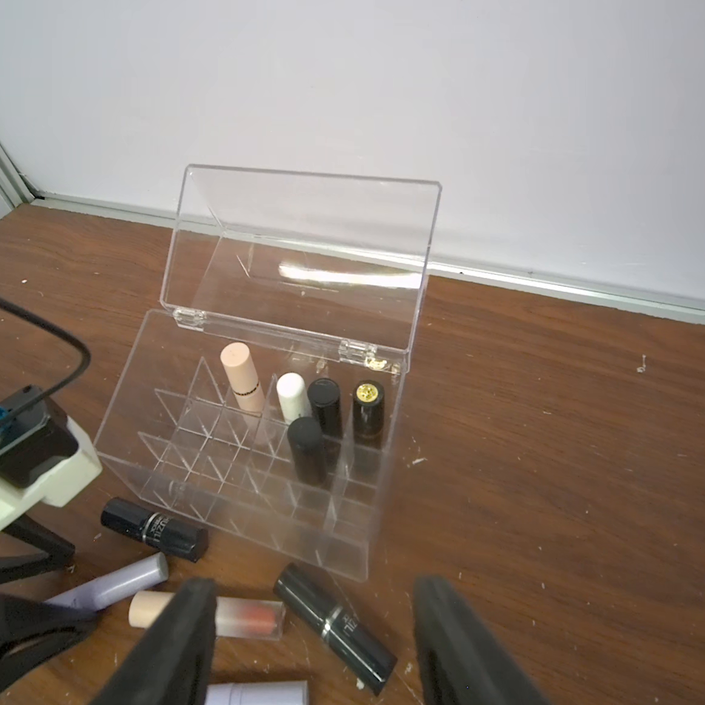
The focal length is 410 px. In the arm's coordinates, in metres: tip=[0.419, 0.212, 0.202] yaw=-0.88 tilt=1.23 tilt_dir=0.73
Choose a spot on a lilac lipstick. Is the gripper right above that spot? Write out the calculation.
Lilac lipstick: pixel (114, 584)
Going straight down, the gripper lands at: (332, 702)
Offset right in the picture ≈ -0.137 m
Offset up in the picture ≈ 0.055 m
Picture right, in the arm's axes = (cos(yaw), sin(yaw)) = (cos(-0.88), sin(-0.88)) = (0.637, -0.771)
Picture up, in the arm's axes = (-sin(yaw), cos(yaw)) = (0.771, 0.637)
Move = offset right · picture right + offset up · picture up = -0.137 · (0.637, -0.771) + 0.055 · (0.771, 0.637) = (-0.045, 0.141) m
New position = tip + move = (0.419, 0.212) + (-0.045, 0.141) = (0.374, 0.353) m
Distance to move = √((-0.045)² + 0.141²) = 0.148 m
Lined up (within 0.02 m)? 0.148 ≥ 0.02, so no
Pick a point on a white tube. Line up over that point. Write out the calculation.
White tube: pixel (292, 395)
Going straight down, the gripper lands at: (332, 702)
Offset right in the picture ≈ -0.014 m
Offset up in the picture ≈ 0.141 m
Picture right, in the arm's axes = (cos(yaw), sin(yaw)) = (cos(-0.88), sin(-0.88)) = (0.637, -0.771)
Picture up, in the arm's axes = (-sin(yaw), cos(yaw)) = (0.771, 0.637)
Move = offset right · picture right + offset up · picture up = -0.014 · (0.637, -0.771) + 0.141 · (0.771, 0.637) = (0.100, 0.101) m
New position = tip + move = (0.419, 0.212) + (0.100, 0.101) = (0.519, 0.313) m
Distance to move = √(0.100² + 0.101²) = 0.142 m
Already lined up (within 0.02 m)? 0.142 ≥ 0.02, so no
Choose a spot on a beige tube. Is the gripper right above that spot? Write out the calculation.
Beige tube: pixel (241, 384)
Going straight down, the gripper lands at: (332, 702)
Offset right in the picture ≈ -0.049 m
Offset up in the picture ≈ 0.151 m
Picture right, in the arm's axes = (cos(yaw), sin(yaw)) = (cos(-0.88), sin(-0.88)) = (0.637, -0.771)
Picture up, in the arm's axes = (-sin(yaw), cos(yaw)) = (0.771, 0.637)
Move = offset right · picture right + offset up · picture up = -0.049 · (0.637, -0.771) + 0.151 · (0.771, 0.637) = (0.085, 0.134) m
New position = tip + move = (0.419, 0.212) + (0.085, 0.134) = (0.504, 0.346) m
Distance to move = √(0.085² + 0.134²) = 0.159 m
Lined up (within 0.02 m)? 0.159 ≥ 0.02, so no
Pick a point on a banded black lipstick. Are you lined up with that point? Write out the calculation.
Banded black lipstick: pixel (154, 528)
Going straight down, the gripper lands at: (332, 702)
Offset right in the picture ≈ -0.119 m
Offset up in the picture ≈ 0.090 m
Picture right, in the arm's axes = (cos(yaw), sin(yaw)) = (cos(-0.88), sin(-0.88)) = (0.637, -0.771)
Picture up, in the arm's axes = (-sin(yaw), cos(yaw)) = (0.771, 0.637)
Move = offset right · picture right + offset up · picture up = -0.119 · (0.637, -0.771) + 0.090 · (0.771, 0.637) = (-0.006, 0.149) m
New position = tip + move = (0.419, 0.212) + (-0.006, 0.149) = (0.413, 0.361) m
Distance to move = √((-0.006)² + 0.149²) = 0.149 m
Lined up (within 0.02 m)? 0.149 ≥ 0.02, so no
